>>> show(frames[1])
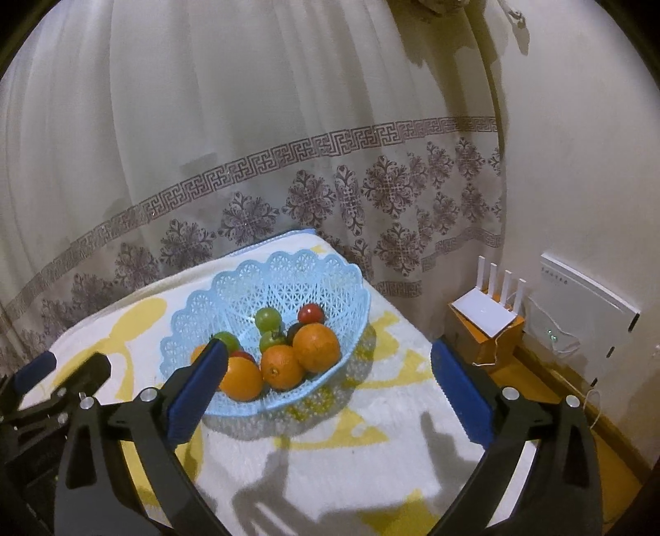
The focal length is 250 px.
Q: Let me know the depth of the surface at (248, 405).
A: ~18.2 cm
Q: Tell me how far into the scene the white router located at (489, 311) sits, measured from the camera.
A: ~76.1 cm
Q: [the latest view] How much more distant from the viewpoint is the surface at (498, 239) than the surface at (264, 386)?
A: ~52.8 cm
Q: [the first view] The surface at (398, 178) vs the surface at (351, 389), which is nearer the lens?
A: the surface at (351, 389)
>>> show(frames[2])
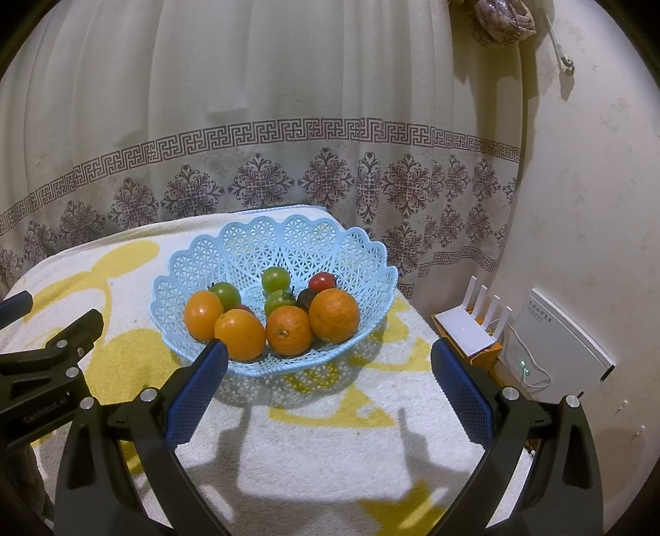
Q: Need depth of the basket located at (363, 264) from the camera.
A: ~25.3 cm
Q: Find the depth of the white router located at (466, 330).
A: ~80.6 cm
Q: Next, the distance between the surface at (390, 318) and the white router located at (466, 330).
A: ~74.5 cm
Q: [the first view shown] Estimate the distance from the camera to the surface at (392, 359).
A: ~20.9 cm
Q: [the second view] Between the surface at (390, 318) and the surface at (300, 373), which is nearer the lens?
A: the surface at (300, 373)
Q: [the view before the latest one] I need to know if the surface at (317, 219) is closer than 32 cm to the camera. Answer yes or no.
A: no
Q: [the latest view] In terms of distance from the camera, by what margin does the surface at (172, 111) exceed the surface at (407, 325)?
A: ~14.0 cm
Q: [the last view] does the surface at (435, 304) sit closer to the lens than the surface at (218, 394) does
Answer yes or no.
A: no
